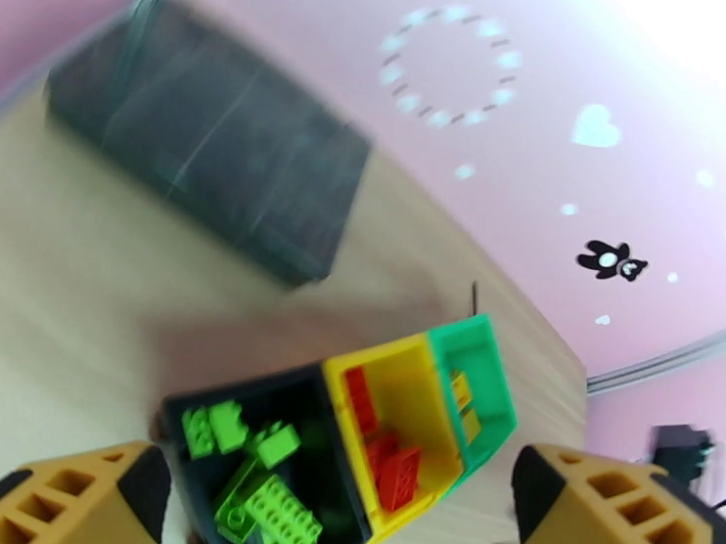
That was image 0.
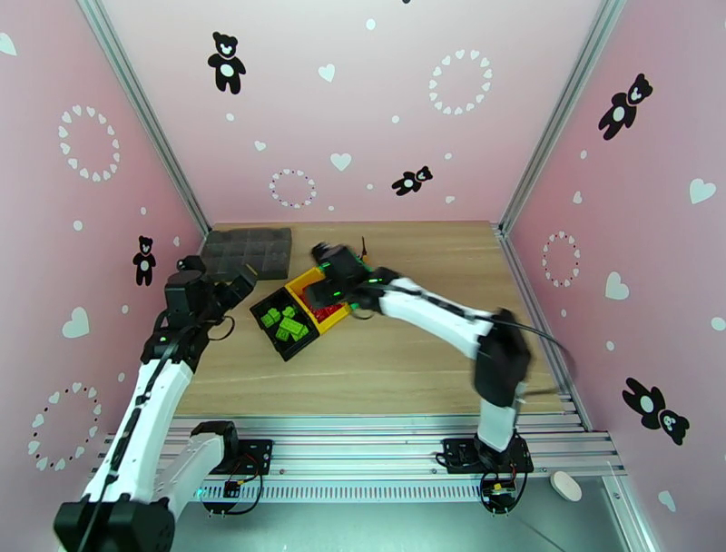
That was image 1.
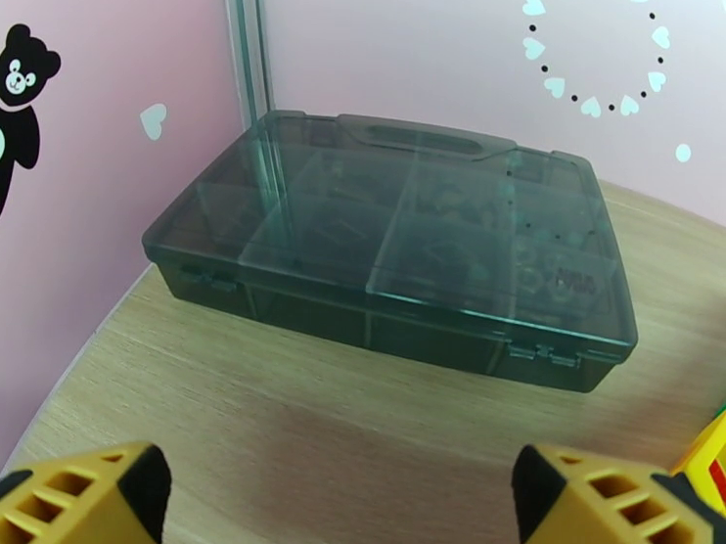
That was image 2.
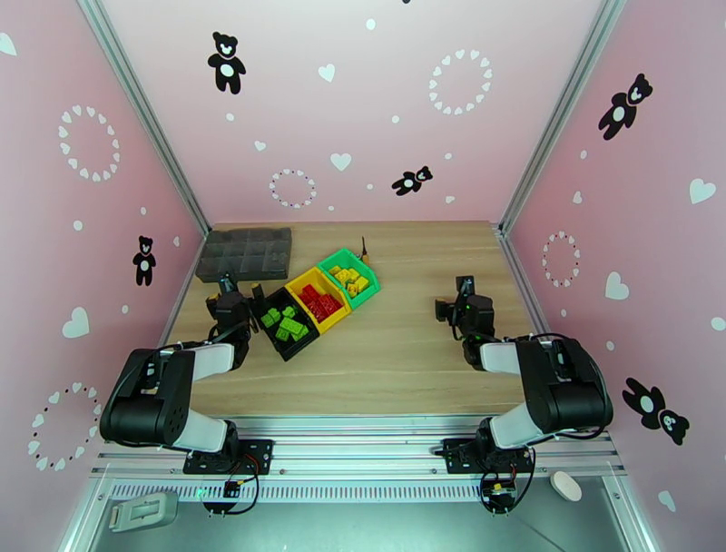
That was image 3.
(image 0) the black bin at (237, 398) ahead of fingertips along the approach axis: 12.1 centimetres
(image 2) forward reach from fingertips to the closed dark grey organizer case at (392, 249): 14.6 centimetres
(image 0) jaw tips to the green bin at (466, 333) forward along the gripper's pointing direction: 29.0 centimetres
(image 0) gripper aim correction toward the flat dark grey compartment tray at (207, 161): Left 10.5 centimetres; up 1.8 centimetres
